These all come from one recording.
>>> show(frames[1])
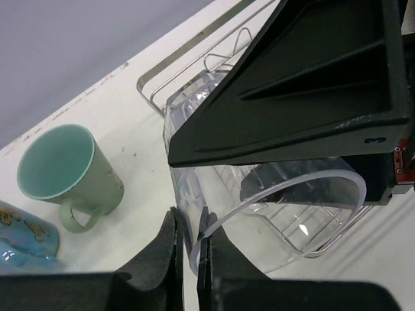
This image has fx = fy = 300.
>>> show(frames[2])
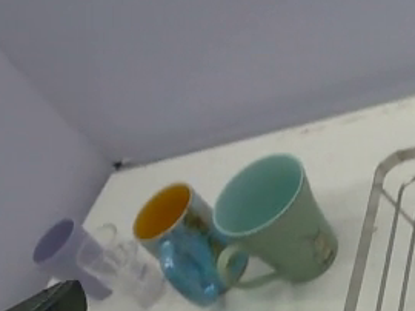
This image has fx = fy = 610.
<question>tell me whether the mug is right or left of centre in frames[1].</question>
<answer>left</answer>
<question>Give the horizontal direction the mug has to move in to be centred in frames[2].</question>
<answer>left</answer>
